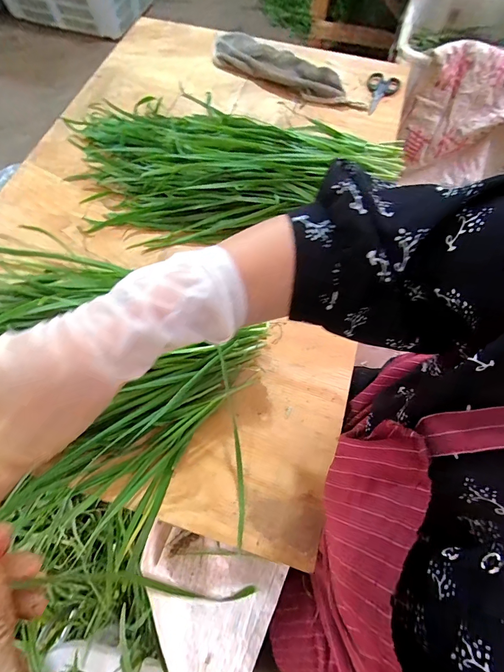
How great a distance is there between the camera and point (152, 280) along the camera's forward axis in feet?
0.543

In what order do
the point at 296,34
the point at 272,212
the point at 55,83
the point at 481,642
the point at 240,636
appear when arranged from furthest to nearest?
the point at 296,34 > the point at 55,83 > the point at 272,212 > the point at 240,636 > the point at 481,642

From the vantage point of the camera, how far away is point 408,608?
20.6cm

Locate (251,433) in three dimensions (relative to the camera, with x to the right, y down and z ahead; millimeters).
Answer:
(0, 117, 398)

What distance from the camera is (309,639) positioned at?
0.353 meters

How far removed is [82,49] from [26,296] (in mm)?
1687

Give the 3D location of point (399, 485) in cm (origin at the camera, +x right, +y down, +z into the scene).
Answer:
(9.8, 9.9, 22.0)

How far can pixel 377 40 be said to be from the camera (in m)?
1.663

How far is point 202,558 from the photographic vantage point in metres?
0.397

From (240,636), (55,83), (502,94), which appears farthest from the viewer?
(55,83)

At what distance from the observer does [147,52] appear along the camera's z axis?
2.286 ft

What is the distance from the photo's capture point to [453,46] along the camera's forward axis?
98.4 centimetres

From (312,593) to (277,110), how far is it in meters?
0.776

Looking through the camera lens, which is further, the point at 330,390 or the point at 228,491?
the point at 330,390

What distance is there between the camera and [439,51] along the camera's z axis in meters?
1.005

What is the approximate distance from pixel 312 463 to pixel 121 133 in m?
0.590

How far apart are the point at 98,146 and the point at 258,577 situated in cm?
67.4

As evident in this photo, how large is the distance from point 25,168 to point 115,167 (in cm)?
17.3

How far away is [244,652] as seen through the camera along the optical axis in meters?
0.344

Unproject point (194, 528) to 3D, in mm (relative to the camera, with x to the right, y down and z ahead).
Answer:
(-62, 209, 360)

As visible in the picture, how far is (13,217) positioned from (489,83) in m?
1.387

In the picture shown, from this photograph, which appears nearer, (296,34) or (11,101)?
(11,101)

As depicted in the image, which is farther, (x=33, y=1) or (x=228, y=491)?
(x=33, y=1)
